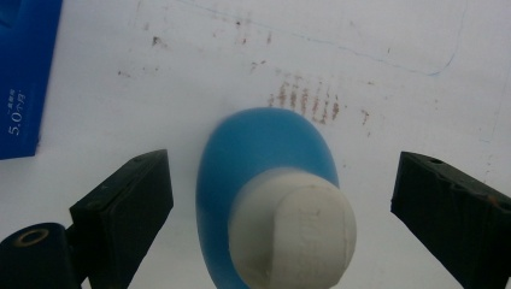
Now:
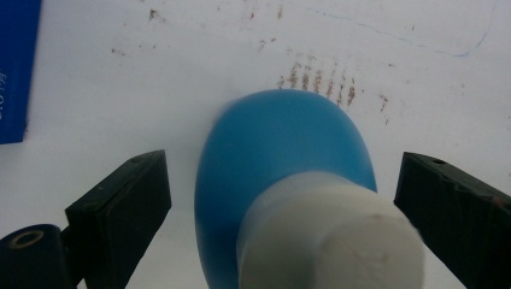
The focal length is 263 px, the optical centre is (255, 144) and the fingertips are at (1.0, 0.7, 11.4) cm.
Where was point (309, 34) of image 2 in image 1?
[295, 56]
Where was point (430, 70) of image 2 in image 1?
[406, 87]
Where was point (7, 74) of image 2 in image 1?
[26, 94]
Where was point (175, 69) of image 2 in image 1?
[175, 88]
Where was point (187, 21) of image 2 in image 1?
[186, 46]
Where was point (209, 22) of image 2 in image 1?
[205, 47]
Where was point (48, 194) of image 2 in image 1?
[57, 204]
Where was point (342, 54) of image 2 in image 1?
[326, 74]
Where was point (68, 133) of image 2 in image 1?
[76, 147]
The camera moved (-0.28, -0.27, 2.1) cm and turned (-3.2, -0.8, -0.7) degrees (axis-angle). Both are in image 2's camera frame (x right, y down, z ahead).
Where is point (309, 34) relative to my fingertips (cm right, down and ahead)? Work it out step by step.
Match in image 1: (295, 56)
Lens distortion: small
Without the rotation = (295, 56) rotated by (3.2, 0.8, 0.7) degrees = (301, 40)
Shift in x = 301 − 309 = -8 px, too small to triangulate
Depth ≈ 22.6 cm
Right of the camera ≈ 4.6 cm
Down from the camera ≈ -9.6 cm
Offset = (right, down, depth) − fingertips = (4.6, -9.6, 22.6) − (1.0, 0.7, 11.4) = (3.6, -10.3, 11.2) cm
Is that point where the fingertips would close? no
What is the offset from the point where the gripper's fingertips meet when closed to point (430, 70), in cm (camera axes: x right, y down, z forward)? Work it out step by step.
Match in image 1: (406, 87)
Lens distortion: small
Without the rotation = (406, 87) rotated by (3.2, 0.8, 0.7) degrees = (414, 73)
Shift in x = 414 − 430 = -16 px
Pixels from centre = 414 − 255 = 159 px
Depth = (focal length × move right − pixels from centre × move ahead) ÷ shift = (263 × (-0.28) − 159 × 2.1) ÷ (-16) = (-73.64 − 333.9) ÷ (-16) = -407.54 ÷ (-16) = 25.5 cm
Right of the camera ≈ 17.2 cm
Down from the camera ≈ -7.3 cm
Offset = (right, down, depth) − fingertips = (17.2, -7.3, 25.5) − (1.0, 0.7, 11.4) = (16.2, -8.0, 14.1) cm
Is that point where the fingertips would close? no
